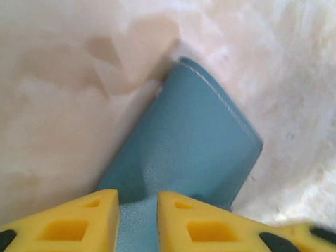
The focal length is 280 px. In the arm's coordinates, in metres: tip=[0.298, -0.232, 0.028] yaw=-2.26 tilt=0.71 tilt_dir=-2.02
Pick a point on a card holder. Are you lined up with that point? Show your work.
Card holder: pixel (196, 142)
Where the gripper would land, going straight down: (118, 188)
Offset right in the picture ≈ 0.040 m
Offset up in the picture ≈ 0.007 m
Picture right, in the arm's axes = (cos(yaw), sin(yaw)) = (cos(-2.26), sin(-2.26)) = (-0.636, -0.772)
Picture up, in the arm's axes = (-sin(yaw), cos(yaw)) = (0.772, -0.636)
Move = offset right · picture right + offset up · picture up = 0.040 · (-0.636, -0.772) + 0.007 · (0.772, -0.636) = (-0.020, -0.035) m
New position = tip + move = (0.298, -0.232) + (-0.020, -0.035) = (0.278, -0.267) m
Distance to move = √((-0.020)² + (-0.035)²) = 0.040 m
Lined up (within 0.02 m)? 0.040 ≥ 0.02, so no
